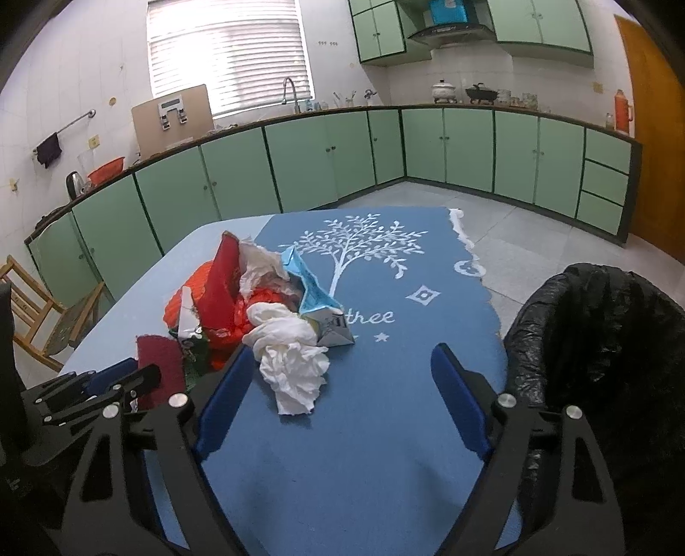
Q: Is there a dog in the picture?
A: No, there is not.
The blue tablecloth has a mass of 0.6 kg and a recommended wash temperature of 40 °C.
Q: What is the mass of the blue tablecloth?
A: 0.6 kg
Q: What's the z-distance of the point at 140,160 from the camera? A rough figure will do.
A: Depth: 1.2 m.
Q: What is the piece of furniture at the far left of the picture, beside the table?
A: It is a wooden chair.
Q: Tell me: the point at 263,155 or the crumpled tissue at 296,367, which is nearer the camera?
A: the crumpled tissue at 296,367
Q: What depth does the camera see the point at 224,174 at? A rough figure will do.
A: Estimated at 1.4 m.
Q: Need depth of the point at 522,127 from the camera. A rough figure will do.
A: The point at 522,127 sits about 1.3 m away.
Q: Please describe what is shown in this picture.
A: A robotic gripper is positioned over a table with a blue tree-patterned cloth and a pile of crumpled refuse, in a kitchen with green cabinets.
